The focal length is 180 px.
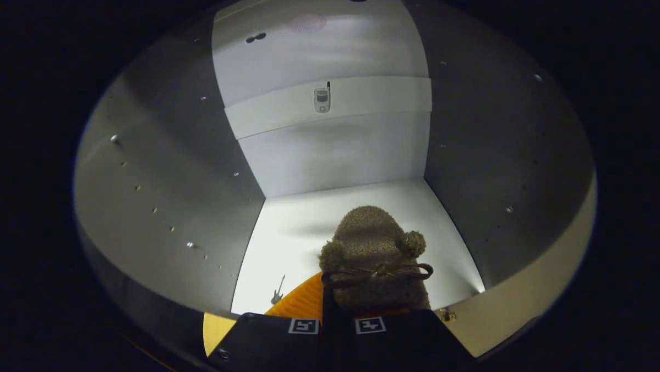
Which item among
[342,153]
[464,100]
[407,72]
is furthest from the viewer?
[342,153]

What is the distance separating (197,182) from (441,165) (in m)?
0.361

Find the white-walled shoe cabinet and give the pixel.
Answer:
(162,172)

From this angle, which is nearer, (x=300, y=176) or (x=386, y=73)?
(x=386, y=73)

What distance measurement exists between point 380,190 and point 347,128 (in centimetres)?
14.2

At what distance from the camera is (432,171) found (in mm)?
292

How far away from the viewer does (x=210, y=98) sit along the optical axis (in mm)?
203

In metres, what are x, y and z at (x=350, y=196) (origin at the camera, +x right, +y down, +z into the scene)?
(0.036, 0.021, 0.321)

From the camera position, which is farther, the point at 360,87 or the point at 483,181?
the point at 360,87

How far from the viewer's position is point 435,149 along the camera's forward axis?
0.268 metres

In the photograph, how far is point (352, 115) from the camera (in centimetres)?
26.4

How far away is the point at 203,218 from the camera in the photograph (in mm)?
185

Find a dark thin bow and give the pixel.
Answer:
[380, 271]

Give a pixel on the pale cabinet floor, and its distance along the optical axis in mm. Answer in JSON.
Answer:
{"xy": [295, 233], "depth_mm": 269}

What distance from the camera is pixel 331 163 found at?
322mm

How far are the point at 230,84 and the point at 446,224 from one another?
428mm

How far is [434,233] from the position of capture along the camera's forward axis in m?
0.218

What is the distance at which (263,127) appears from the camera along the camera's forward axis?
0.893 ft

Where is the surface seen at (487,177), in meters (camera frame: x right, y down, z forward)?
(0.175, -0.015, 0.144)

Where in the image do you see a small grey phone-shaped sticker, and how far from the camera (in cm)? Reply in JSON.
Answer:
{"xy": [322, 98], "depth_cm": 24.6}

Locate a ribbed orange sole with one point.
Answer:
(299, 300)

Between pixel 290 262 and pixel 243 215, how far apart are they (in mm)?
127
